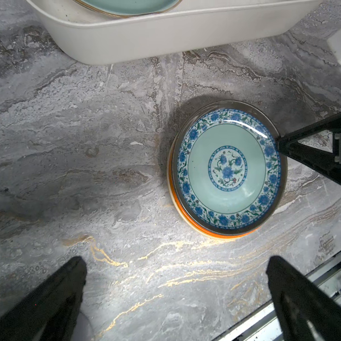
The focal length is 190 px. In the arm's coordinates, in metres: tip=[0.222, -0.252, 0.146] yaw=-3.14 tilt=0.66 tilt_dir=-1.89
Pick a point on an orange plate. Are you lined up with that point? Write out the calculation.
Orange plate: pixel (215, 235)
Spot straight below the gripper: (148, 224)
Offset right in the picture ≈ 0.076 m
Offset up in the picture ≈ -0.011 m
Picture right, in the arm's axes = (cos(yaw), sin(yaw)) = (cos(-3.14), sin(-3.14)) = (-1.000, -0.002)
Picture up, in the arm's axes = (-sin(yaw), cos(yaw)) = (0.002, -1.000)
Move = offset right × picture right + offset up × picture up = 0.076 × (-1.000, -0.002) + (-0.011) × (0.002, -1.000) = (-0.076, 0.011) m
New position = tip + move = (0.222, -0.252) + (-0.076, 0.011) = (0.146, -0.241) m
Distance to move = √((-0.076)² + 0.011²) = 0.077 m
Lined up (within 0.02 m)? 0.077 ≥ 0.02, so no
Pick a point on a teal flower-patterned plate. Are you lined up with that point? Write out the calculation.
Teal flower-patterned plate: pixel (226, 170)
Spot straight below the gripper: (148, 224)
Offset right in the picture ≈ 0.097 m
Offset up in the picture ≈ 0.063 m
Picture right, in the arm's axes = (cos(yaw), sin(yaw)) = (cos(-3.14), sin(-3.14)) = (-1.000, -0.002)
Picture up, in the arm's axes = (-sin(yaw), cos(yaw)) = (0.002, -1.000)
Move = offset right × picture right + offset up × picture up = 0.097 × (-1.000, -0.002) + 0.063 × (0.002, -1.000) = (-0.097, -0.063) m
New position = tip + move = (0.222, -0.252) + (-0.097, -0.063) = (0.125, -0.315) m
Distance to move = √((-0.097)² + (-0.063)²) = 0.116 m
Lined up (within 0.02 m)? 0.116 ≥ 0.02, so no
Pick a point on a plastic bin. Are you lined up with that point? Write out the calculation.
Plastic bin: pixel (175, 35)
Spot straight below the gripper: (148, 224)
Offset right in the picture ≈ 0.020 m
Offset up in the picture ≈ 0.195 m
Picture right, in the arm's axes = (cos(yaw), sin(yaw)) = (cos(-3.14), sin(-3.14)) = (-1.000, -0.002)
Picture up, in the arm's axes = (-sin(yaw), cos(yaw)) = (0.002, -1.000)
Move = offset right × picture right + offset up × picture up = 0.020 × (-1.000, -0.002) + 0.195 × (0.002, -1.000) = (-0.020, -0.195) m
New position = tip + move = (0.222, -0.252) + (-0.020, -0.195) = (0.202, -0.447) m
Distance to move = √((-0.020)² + (-0.195)²) = 0.196 m
Lined up (within 0.02 m)? 0.196 ≥ 0.02, so no
